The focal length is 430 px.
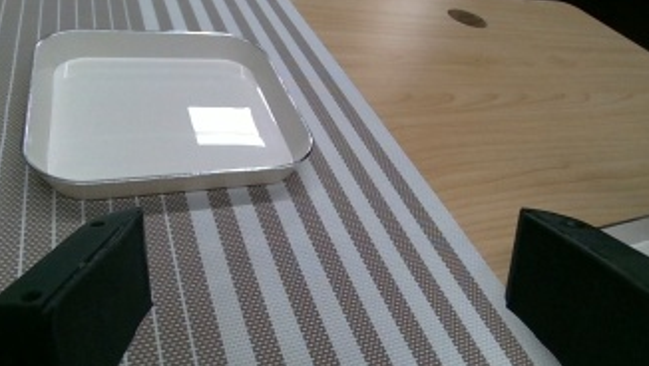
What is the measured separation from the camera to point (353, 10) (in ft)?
1.542

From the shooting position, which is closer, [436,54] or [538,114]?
[538,114]

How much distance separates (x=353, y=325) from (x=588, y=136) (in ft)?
0.997

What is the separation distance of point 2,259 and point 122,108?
0.396 feet

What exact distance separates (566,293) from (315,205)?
0.564 ft

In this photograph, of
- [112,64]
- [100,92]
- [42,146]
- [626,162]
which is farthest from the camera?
[626,162]

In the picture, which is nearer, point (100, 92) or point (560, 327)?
point (560, 327)

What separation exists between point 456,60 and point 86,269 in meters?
0.427

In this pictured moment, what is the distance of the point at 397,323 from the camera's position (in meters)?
0.200

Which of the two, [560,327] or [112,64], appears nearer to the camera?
[560,327]

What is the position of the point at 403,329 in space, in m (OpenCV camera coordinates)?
(0.036, 0.067, 0.199)

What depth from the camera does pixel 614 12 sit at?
1.231 meters

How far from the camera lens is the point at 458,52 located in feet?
1.493

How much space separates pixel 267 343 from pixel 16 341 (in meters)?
0.130

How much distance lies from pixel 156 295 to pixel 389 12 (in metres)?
0.416

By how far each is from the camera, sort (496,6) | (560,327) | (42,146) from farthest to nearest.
(496,6) → (42,146) → (560,327)

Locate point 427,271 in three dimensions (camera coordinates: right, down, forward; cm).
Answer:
(5.3, 4.7, 22.8)

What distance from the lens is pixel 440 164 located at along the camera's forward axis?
11.96 inches

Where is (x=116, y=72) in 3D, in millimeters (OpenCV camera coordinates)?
(-142, -75, 288)

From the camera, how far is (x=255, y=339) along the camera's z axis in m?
0.176

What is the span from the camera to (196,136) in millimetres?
260

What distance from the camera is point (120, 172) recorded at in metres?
0.224

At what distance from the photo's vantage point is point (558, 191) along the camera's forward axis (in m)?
0.313
